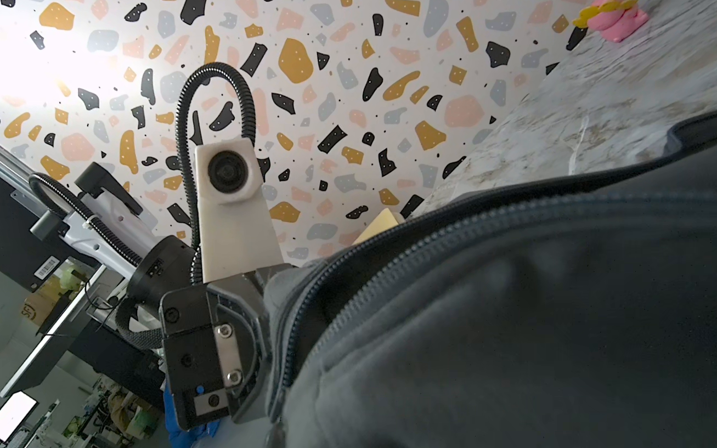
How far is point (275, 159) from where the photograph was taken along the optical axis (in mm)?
669

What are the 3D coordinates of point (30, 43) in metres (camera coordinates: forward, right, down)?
(0.565, -0.574, -0.297)

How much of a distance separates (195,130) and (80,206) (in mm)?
350

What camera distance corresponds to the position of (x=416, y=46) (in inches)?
24.64

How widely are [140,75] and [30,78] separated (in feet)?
0.669

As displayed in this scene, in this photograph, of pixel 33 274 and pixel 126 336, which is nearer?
pixel 126 336

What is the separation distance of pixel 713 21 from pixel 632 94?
0.078m

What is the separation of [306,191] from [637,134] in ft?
1.540

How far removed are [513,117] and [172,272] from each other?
51.7 cm

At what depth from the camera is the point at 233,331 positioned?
0.176 meters

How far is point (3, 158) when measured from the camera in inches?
23.40

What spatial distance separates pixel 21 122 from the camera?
60.0 centimetres

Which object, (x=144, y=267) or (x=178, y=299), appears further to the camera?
(x=144, y=267)

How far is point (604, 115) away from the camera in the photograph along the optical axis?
42.9 centimetres

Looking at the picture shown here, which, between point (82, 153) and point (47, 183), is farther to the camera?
point (82, 153)

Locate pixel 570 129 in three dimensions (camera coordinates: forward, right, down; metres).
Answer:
(0.459, 0.231, -0.098)

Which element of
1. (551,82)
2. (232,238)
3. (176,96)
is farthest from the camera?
(176,96)

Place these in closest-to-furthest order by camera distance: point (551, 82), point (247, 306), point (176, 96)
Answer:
point (247, 306) → point (551, 82) → point (176, 96)

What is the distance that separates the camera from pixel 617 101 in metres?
0.430

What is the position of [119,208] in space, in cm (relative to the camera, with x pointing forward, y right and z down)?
(35.0, -25.0, -1.5)

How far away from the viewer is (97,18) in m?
0.567

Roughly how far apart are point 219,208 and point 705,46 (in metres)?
0.450

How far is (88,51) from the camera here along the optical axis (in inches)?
22.82
